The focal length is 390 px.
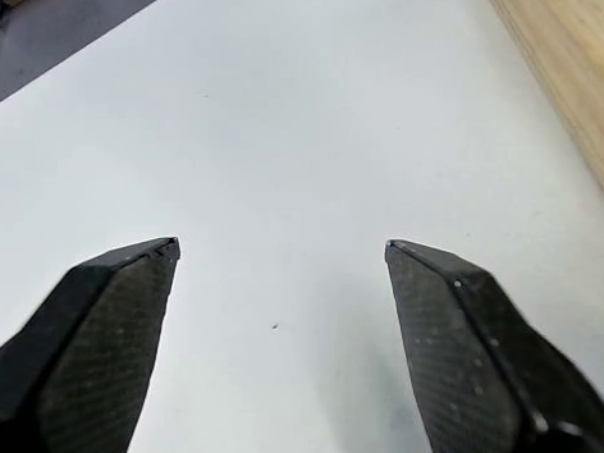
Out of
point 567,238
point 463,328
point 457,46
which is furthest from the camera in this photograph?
point 457,46

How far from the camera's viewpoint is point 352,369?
11.3 cm

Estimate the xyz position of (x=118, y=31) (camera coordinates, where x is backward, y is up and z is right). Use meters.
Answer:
(-0.347, 0.175, -0.165)

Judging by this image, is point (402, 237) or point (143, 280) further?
point (402, 237)

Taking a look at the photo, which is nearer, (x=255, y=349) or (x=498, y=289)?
(x=498, y=289)

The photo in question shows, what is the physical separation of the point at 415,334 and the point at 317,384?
0.044 meters

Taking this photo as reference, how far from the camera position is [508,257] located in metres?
0.115

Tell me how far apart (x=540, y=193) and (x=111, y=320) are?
12.4cm

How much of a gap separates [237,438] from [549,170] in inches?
5.01

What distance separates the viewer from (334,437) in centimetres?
10.5

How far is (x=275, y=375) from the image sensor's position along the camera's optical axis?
120mm

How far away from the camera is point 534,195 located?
123mm

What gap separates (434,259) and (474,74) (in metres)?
0.115

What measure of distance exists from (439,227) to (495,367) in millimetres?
78

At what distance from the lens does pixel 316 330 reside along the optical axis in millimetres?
124

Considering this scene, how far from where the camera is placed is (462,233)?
0.408 ft

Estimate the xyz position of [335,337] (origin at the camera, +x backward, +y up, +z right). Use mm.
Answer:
(-120, -35, 11)

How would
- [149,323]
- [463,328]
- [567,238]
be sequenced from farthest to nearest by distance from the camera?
[567,238] → [149,323] → [463,328]

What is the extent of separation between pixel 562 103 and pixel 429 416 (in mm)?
115

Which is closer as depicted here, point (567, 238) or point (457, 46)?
point (567, 238)

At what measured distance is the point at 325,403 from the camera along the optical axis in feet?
0.363

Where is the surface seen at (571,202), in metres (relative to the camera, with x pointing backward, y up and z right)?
(-0.118, 0.007, 0.080)

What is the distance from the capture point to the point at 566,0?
0.134 m
